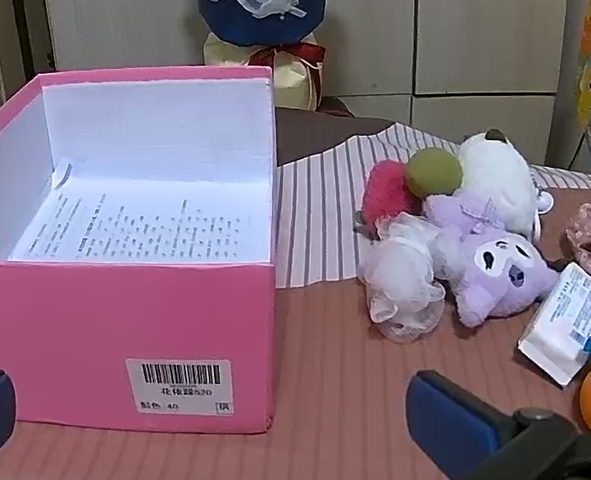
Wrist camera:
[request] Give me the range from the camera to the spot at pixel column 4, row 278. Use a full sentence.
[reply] The spot at pixel column 4, row 278 has a depth from the camera of 9.8 in.
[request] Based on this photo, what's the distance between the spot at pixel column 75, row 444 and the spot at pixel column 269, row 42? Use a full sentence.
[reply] The spot at pixel column 75, row 444 and the spot at pixel column 269, row 42 sit about 28.7 in from each other.
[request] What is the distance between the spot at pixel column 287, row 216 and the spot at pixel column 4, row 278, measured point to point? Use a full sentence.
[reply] The distance from the spot at pixel column 287, row 216 to the spot at pixel column 4, row 278 is 11.2 in.
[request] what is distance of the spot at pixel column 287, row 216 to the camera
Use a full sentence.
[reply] Seen from the camera, the spot at pixel column 287, row 216 lies at a depth of 19.9 in.
